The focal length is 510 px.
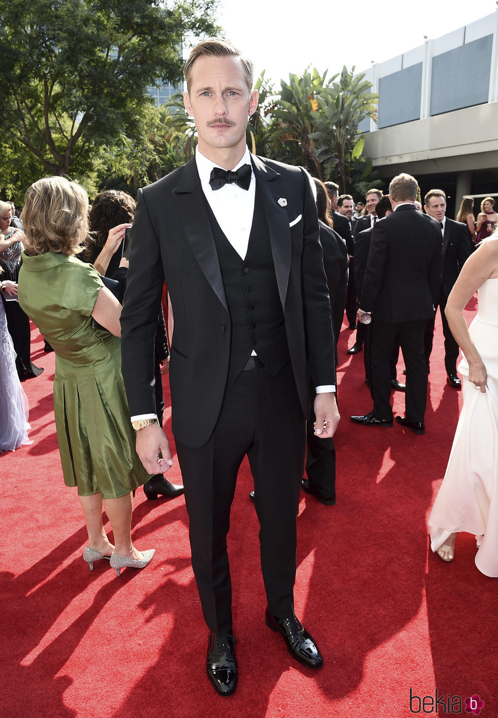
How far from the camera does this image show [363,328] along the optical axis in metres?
7.10

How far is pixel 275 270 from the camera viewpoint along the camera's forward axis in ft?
5.59

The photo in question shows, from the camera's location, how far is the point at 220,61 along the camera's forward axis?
1.67m

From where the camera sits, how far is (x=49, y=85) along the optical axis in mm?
16812

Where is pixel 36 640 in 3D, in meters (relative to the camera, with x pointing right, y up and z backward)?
(-0.97, -1.28, -2.35)

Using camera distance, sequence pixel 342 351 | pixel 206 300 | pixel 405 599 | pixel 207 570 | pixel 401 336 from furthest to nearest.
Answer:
pixel 342 351 > pixel 401 336 > pixel 405 599 > pixel 207 570 > pixel 206 300

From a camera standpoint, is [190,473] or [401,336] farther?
[401,336]

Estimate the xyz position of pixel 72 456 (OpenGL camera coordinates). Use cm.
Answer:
(-93, -51, -271)

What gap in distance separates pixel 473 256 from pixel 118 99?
1550cm

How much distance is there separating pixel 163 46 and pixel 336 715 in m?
17.8

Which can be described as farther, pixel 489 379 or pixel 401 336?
pixel 401 336

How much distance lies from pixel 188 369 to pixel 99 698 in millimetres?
1381

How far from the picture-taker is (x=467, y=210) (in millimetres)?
9492

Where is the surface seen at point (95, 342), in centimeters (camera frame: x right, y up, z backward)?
(-75, 8, -253)

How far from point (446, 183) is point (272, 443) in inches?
1195

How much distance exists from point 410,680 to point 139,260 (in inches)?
76.4

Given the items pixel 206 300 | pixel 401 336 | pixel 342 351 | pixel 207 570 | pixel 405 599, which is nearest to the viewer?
pixel 206 300

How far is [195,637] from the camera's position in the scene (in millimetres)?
2316

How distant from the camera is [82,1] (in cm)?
1466

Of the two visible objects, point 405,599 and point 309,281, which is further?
point 405,599

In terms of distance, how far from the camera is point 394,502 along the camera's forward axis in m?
3.41

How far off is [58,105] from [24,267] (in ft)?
54.1

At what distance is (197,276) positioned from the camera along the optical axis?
1691 mm
